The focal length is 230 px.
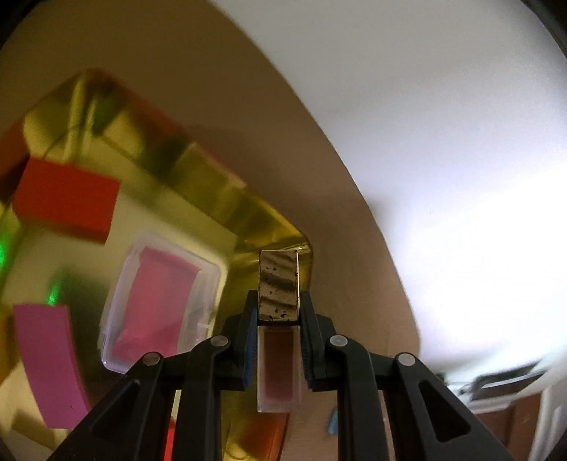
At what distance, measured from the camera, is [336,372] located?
6.3cm

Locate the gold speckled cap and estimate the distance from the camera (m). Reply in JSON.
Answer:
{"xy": [278, 286], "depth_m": 0.107}

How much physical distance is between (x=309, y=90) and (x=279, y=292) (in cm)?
32.4

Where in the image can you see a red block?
[65,202]

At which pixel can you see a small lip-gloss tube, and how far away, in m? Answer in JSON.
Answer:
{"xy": [278, 369], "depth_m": 0.089}

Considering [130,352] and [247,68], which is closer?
[130,352]

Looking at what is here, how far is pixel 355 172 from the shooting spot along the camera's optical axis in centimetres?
37.8

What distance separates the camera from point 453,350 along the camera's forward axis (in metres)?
0.669

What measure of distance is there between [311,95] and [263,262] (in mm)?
309

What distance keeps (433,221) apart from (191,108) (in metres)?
0.440

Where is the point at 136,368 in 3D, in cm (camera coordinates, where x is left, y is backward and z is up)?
(4.9, -5.3, -4.5)

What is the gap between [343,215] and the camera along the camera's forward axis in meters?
0.330

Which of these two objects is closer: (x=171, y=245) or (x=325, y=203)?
(x=171, y=245)

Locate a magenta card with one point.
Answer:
(48, 362)

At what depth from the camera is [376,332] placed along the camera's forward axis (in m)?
0.360

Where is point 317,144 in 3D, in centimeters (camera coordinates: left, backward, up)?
(-5.2, -31.9, 12.9)

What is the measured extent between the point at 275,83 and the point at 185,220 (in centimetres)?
24.8

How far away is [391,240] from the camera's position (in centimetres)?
44.8

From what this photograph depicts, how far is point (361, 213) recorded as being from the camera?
0.391 metres

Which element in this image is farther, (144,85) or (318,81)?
(318,81)

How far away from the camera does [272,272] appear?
110mm

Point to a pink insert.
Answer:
[160, 299]
